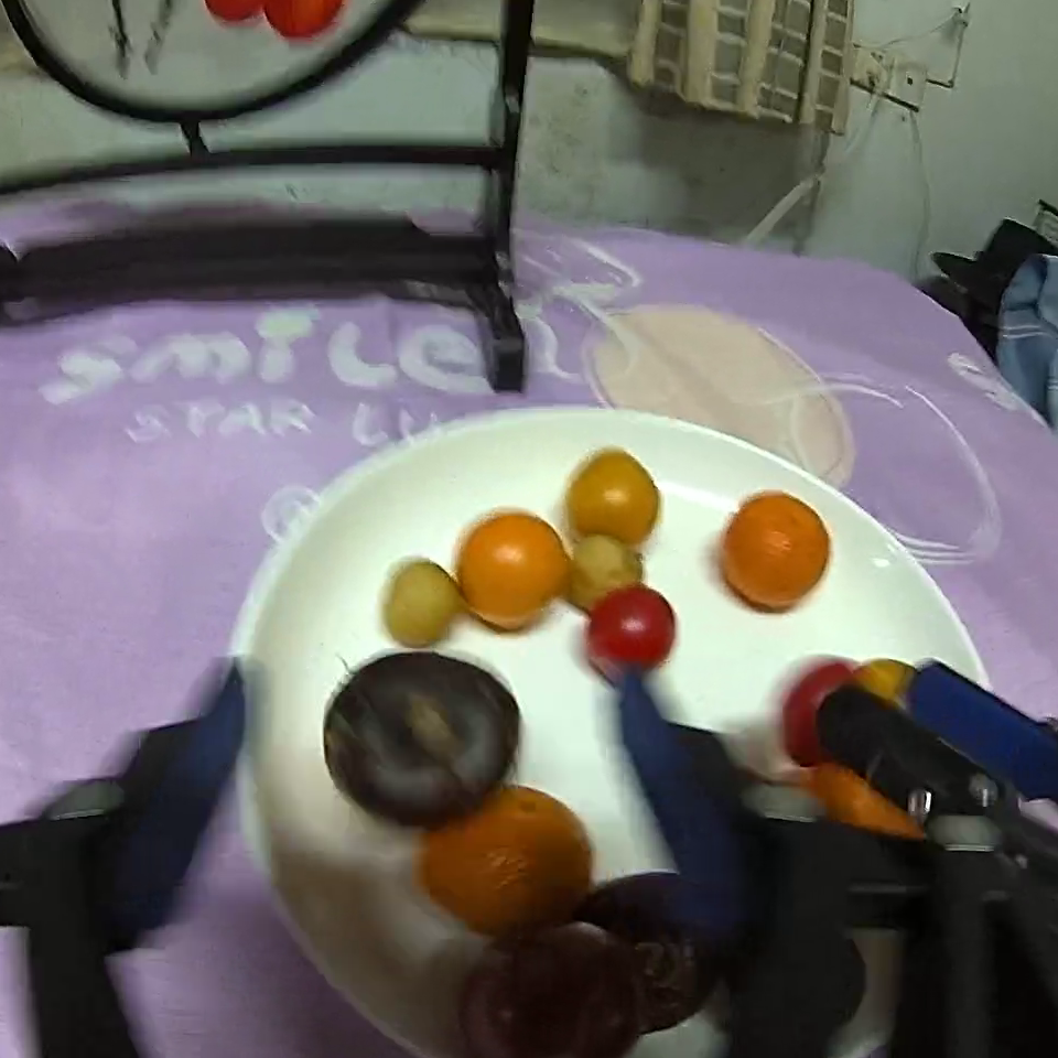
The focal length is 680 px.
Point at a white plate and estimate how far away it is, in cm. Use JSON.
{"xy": [310, 621], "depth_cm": 20.8}
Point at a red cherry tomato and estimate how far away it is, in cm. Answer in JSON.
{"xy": [800, 710], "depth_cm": 18.1}
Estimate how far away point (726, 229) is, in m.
0.992
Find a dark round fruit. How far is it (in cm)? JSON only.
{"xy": [420, 730], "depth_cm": 14.9}
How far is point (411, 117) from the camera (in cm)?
87.5
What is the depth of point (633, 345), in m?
0.372
